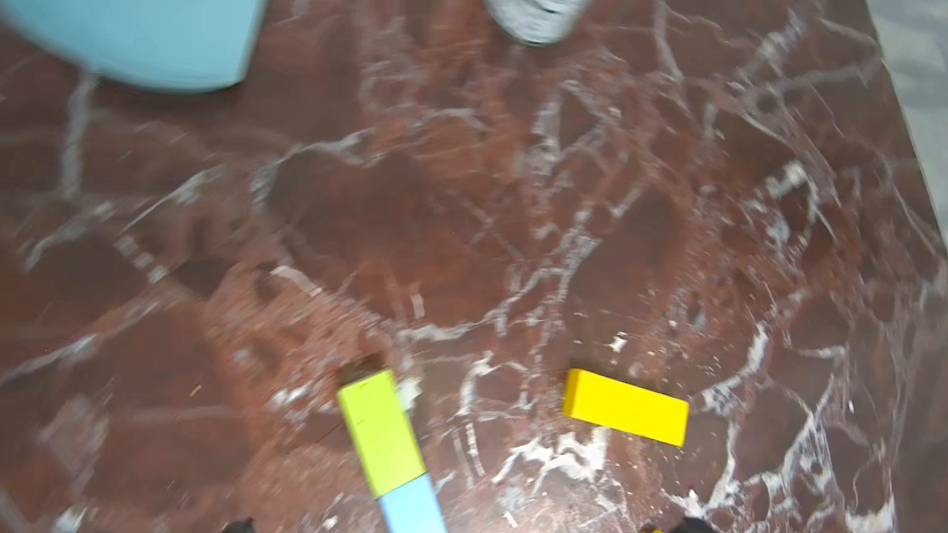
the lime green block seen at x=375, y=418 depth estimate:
9 in
